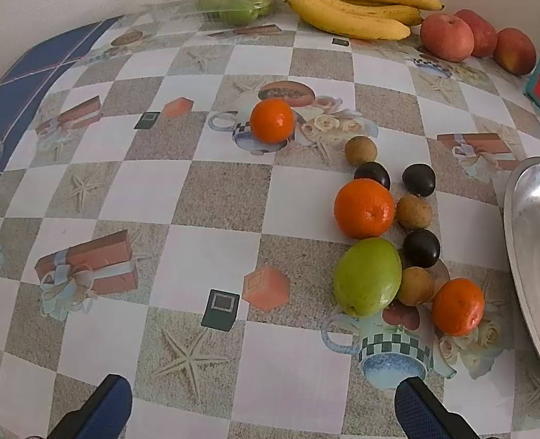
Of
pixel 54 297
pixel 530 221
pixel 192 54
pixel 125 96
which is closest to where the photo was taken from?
pixel 54 297

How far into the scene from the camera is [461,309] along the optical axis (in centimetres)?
15.8

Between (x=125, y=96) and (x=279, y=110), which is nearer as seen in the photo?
(x=279, y=110)

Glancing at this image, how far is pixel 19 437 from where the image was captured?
0.14 metres

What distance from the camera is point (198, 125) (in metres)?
0.28

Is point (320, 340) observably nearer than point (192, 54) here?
Yes

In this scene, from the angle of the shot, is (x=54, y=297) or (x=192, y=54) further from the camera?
(x=192, y=54)

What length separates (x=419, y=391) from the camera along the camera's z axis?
85 millimetres

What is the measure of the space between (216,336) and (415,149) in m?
0.22

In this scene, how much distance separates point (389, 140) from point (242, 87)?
14.9 centimetres

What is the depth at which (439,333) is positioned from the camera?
0.586 ft

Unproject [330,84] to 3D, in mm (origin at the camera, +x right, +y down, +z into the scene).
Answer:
(60, -139, 299)

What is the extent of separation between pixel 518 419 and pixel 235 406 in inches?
8.08

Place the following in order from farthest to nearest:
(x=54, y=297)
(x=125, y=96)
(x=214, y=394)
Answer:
1. (x=125, y=96)
2. (x=54, y=297)
3. (x=214, y=394)

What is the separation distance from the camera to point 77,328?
0.613 ft

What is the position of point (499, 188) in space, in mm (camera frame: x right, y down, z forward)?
(209, -40, 238)

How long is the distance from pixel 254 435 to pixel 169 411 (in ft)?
0.18

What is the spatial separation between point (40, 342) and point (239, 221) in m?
0.18

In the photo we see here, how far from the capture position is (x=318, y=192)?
235 mm

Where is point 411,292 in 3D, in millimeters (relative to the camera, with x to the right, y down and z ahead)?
(86, 41, 176)

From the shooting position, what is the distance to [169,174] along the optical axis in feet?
0.82

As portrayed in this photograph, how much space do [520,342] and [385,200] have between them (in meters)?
0.15

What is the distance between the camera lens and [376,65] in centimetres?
31.9
